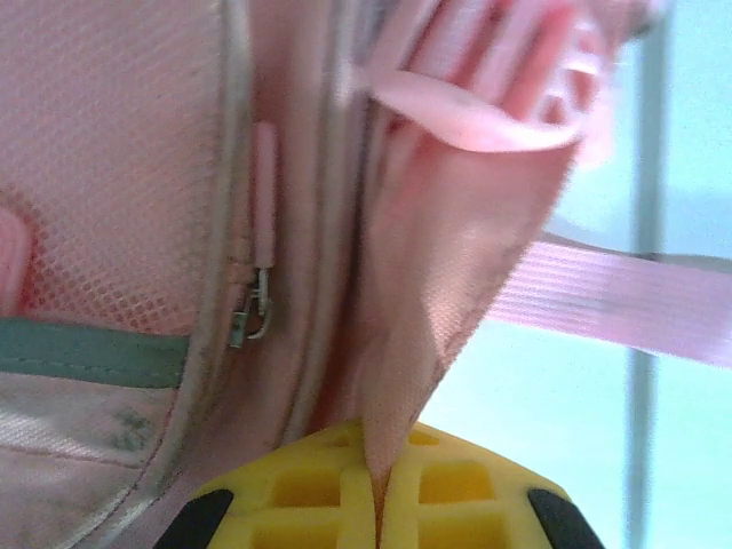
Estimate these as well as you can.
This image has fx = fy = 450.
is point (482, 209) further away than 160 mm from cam no
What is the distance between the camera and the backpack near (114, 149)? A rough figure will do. around 109 mm
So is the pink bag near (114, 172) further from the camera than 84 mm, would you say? yes
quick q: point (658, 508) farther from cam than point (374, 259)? yes
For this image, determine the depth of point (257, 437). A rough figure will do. around 116 mm
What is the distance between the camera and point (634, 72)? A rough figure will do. around 128 mm
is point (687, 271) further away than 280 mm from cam no
